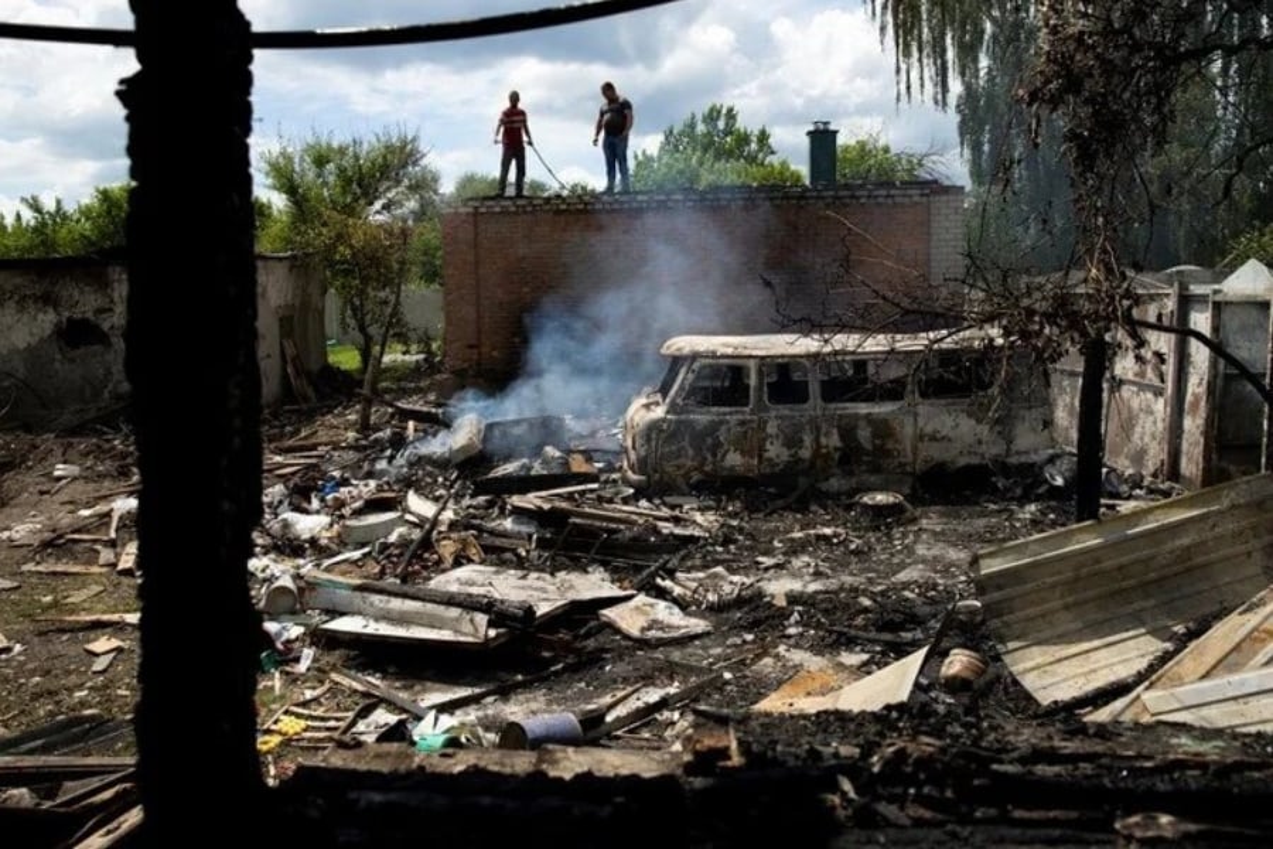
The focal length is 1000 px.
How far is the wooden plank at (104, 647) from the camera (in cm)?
821.9
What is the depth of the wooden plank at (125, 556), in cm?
1046.1
